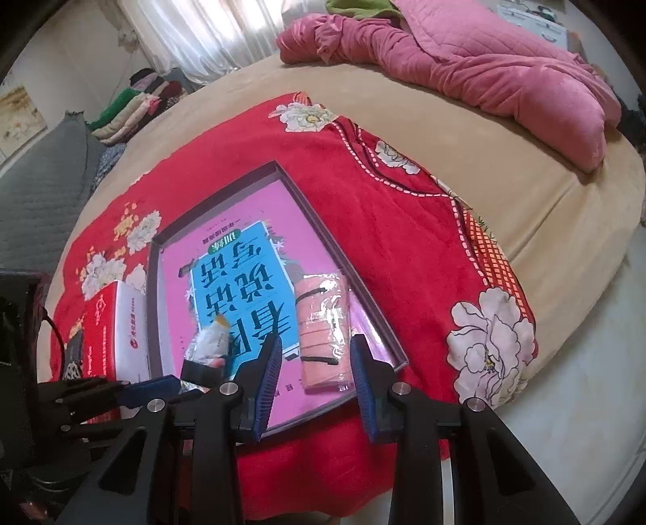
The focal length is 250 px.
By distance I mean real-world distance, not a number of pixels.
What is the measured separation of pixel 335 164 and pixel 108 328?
13.18 inches

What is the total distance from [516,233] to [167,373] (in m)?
0.403

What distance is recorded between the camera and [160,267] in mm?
308

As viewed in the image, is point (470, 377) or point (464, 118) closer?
point (470, 377)

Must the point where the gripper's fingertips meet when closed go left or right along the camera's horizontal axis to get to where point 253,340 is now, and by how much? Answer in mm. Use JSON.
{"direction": "left", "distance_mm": 62}

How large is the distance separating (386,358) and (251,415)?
13.6 centimetres

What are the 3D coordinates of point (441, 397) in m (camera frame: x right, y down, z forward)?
(0.095, 0.093, 0.158)

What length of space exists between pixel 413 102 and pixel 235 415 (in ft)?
1.793

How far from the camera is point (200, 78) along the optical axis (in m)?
1.672

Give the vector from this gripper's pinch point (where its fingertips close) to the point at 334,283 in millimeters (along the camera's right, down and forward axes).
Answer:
(12, -30, 81)

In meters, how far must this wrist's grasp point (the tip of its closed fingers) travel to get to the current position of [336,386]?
0.071

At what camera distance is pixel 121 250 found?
406 millimetres

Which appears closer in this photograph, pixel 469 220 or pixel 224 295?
pixel 469 220

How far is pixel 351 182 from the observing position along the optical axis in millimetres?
285

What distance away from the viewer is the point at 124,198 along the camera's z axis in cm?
50.9

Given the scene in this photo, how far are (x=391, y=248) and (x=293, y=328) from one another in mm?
115

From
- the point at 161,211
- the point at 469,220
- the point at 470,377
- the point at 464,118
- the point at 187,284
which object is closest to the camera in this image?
the point at 470,377

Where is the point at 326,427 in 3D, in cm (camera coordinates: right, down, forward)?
(0.6, 11.8, 16.9)

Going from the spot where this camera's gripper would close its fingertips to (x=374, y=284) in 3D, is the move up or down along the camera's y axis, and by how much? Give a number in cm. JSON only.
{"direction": "up", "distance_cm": 2.9}

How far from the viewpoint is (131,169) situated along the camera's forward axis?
699 mm

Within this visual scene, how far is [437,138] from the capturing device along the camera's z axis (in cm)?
30.5

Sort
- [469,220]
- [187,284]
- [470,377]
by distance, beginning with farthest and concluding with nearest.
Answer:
[187,284], [469,220], [470,377]

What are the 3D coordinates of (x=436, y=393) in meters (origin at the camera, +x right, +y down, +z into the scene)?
(0.090, 0.090, 0.160)

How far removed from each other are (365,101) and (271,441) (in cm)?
57.7

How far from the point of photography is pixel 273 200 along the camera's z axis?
0.311m

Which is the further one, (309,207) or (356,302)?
(309,207)

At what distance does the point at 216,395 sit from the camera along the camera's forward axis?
0.238 feet
